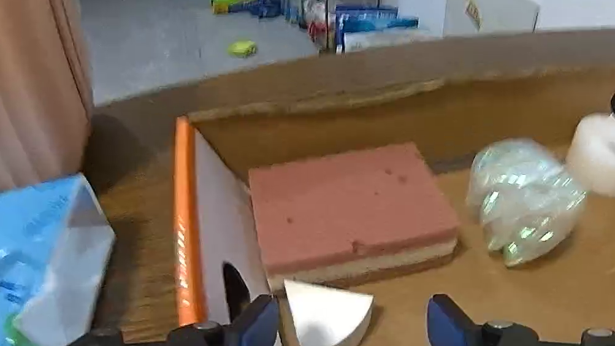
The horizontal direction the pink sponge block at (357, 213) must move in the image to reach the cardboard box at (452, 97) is right.
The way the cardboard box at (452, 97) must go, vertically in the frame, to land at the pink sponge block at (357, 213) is down.
